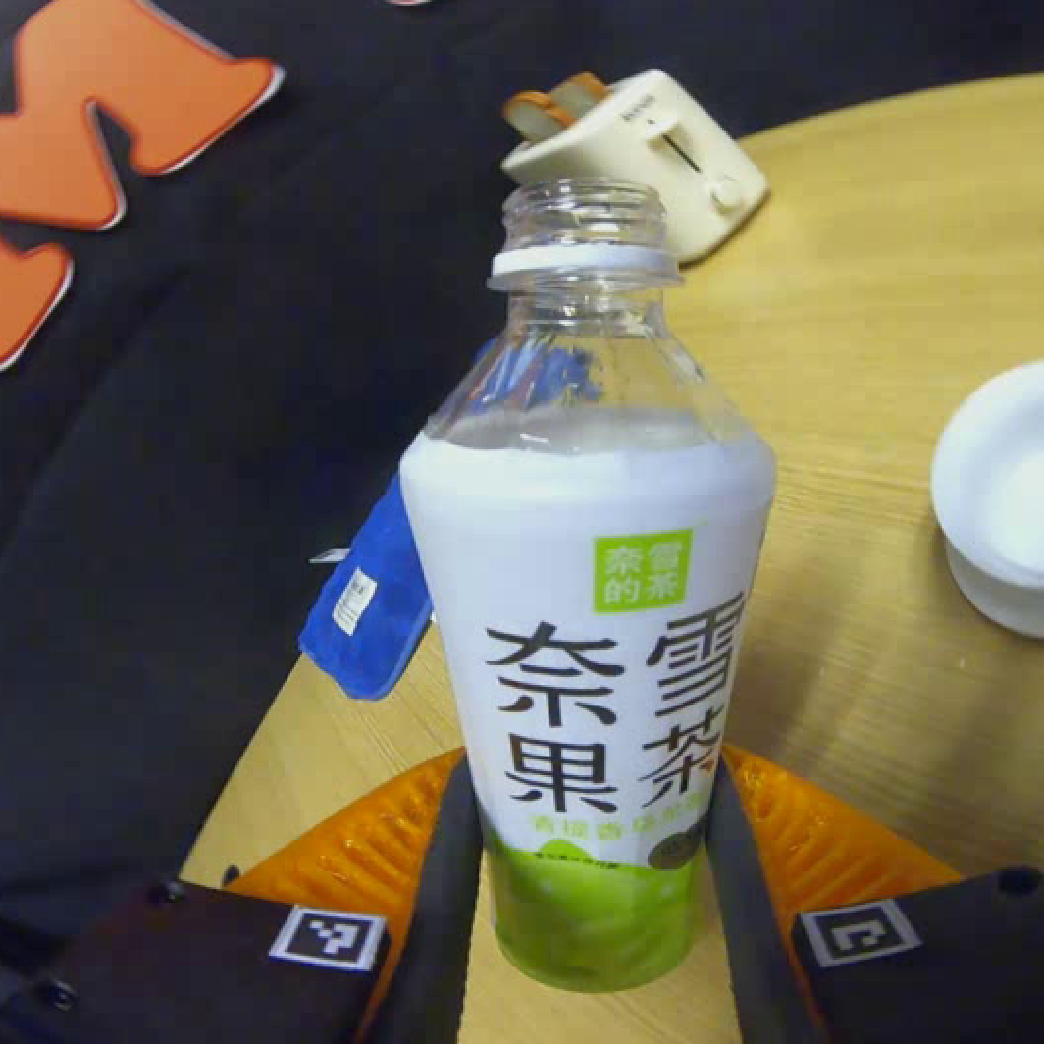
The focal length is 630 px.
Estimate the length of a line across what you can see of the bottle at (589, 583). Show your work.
True size ≈ 5.0 cm
Opposite edges: (419, 552), (747, 613)
Size in the image = √((747 − 419)² + (613 − 552)²) = 334 px
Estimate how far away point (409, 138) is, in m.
0.505
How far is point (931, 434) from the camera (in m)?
0.250
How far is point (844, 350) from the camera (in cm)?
31.7
